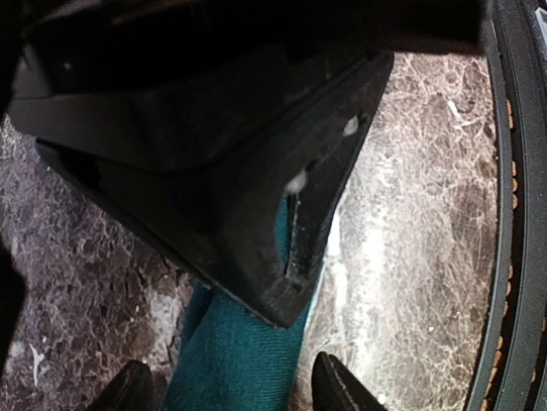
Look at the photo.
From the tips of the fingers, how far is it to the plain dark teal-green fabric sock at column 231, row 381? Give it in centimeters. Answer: 0.6cm
